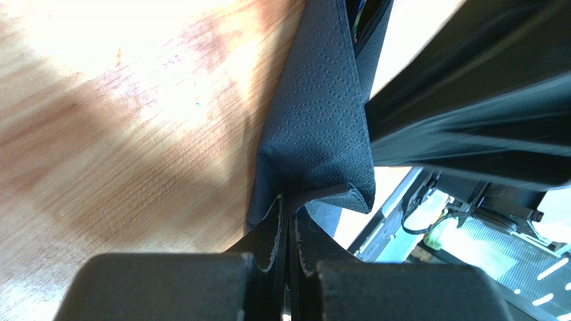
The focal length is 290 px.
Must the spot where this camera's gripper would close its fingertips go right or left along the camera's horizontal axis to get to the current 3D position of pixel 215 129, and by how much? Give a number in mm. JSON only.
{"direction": "left", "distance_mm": 24}

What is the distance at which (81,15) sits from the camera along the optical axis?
5.8cm

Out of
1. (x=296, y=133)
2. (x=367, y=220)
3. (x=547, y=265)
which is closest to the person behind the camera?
(x=296, y=133)

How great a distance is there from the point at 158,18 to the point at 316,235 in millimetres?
73

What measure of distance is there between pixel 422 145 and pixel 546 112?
3.6cm

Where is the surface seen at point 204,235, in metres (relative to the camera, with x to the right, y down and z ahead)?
(-0.036, 0.030, 0.121)

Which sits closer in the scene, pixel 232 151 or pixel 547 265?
pixel 232 151

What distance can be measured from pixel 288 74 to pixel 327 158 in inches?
1.34

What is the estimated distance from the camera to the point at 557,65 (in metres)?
0.065

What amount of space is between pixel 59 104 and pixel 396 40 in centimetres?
16.2

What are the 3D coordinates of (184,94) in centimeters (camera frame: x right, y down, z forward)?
(-3.1, -2.0, 8.4)

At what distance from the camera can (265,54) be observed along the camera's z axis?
9.9 cm

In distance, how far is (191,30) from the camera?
0.251 feet

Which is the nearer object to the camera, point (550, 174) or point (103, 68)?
point (103, 68)

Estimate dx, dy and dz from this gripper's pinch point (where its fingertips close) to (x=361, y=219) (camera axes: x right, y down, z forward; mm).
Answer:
(74, 38, 145)

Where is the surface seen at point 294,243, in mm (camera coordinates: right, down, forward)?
(1, 23, 83)

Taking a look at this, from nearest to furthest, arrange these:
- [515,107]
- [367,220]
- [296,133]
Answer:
[515,107] → [296,133] → [367,220]

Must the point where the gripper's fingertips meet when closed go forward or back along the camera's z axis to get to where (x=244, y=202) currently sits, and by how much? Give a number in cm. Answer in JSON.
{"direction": "back", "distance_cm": 1.8}

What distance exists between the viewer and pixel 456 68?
0.281ft

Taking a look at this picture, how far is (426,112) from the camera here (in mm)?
90

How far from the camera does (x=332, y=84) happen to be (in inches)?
3.79

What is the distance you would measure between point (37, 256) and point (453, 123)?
4.89 inches

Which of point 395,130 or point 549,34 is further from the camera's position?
point 395,130

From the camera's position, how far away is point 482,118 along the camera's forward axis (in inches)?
3.45

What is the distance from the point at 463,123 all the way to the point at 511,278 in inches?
182.28

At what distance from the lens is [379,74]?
0.169 metres

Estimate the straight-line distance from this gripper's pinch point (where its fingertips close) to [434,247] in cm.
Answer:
437.5
